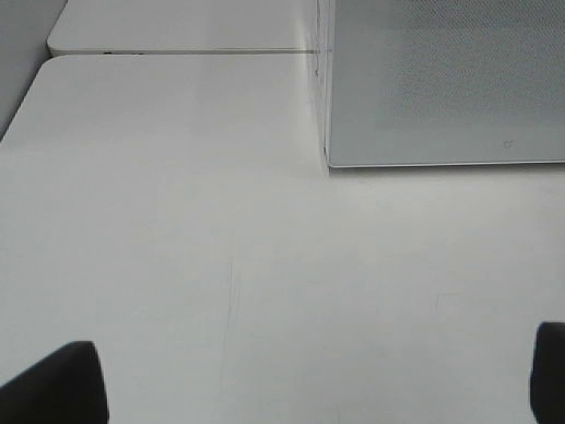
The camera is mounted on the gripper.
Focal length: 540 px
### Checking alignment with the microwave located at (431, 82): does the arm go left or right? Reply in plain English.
To bring the tool in line with the microwave located at (431, 82), nudge it right.

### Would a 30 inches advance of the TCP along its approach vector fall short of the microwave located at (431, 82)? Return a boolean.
false

